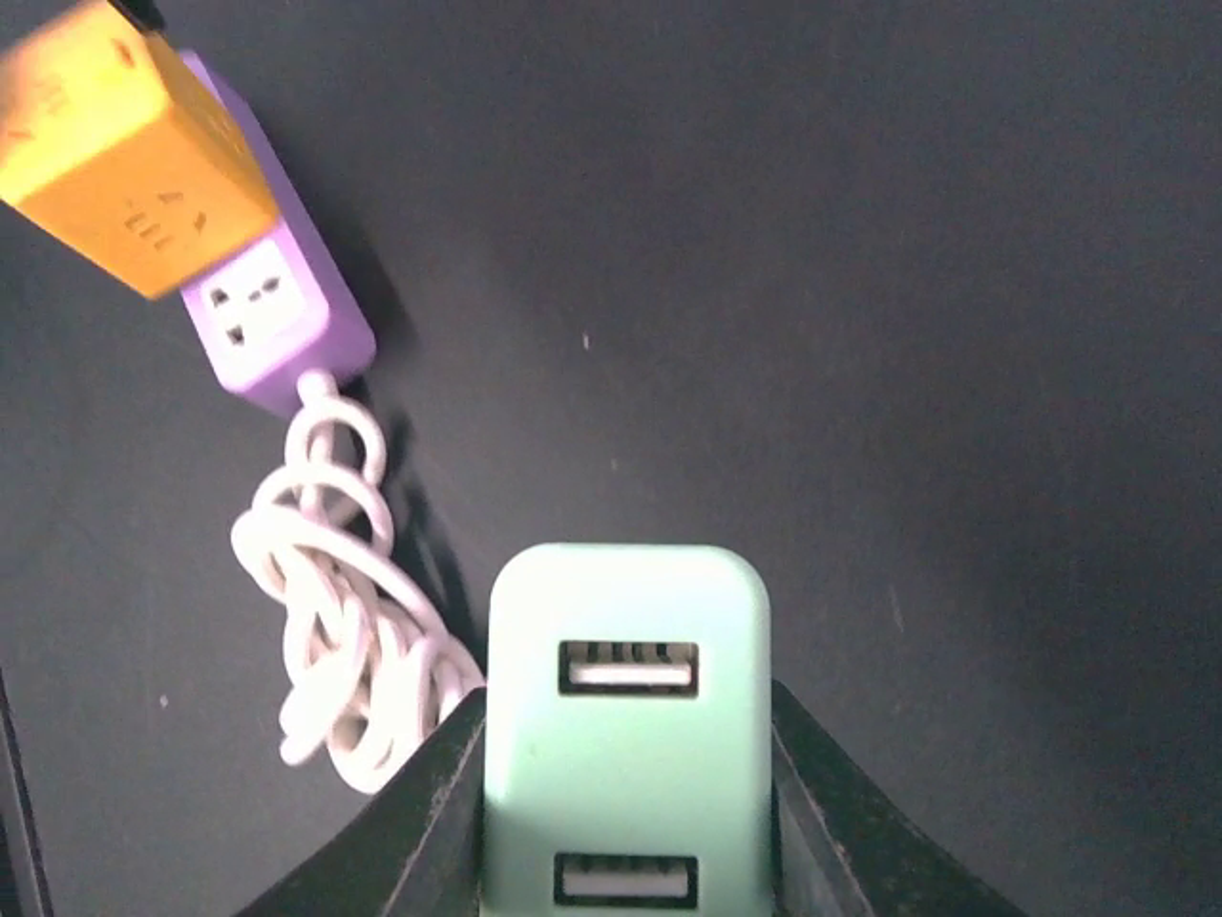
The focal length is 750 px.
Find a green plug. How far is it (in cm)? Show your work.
Location: (627, 669)
Opposite edges: (487, 730), (770, 730)
Span in the image = 770 - 487 = 283 px
Physical span ~ 2.5 cm
Distance = focal length * physical span / span in the image = 750 * 2.5 / 283 = 6.6 cm
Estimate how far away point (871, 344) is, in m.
0.240
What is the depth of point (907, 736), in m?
0.211
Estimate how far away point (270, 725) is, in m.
0.260
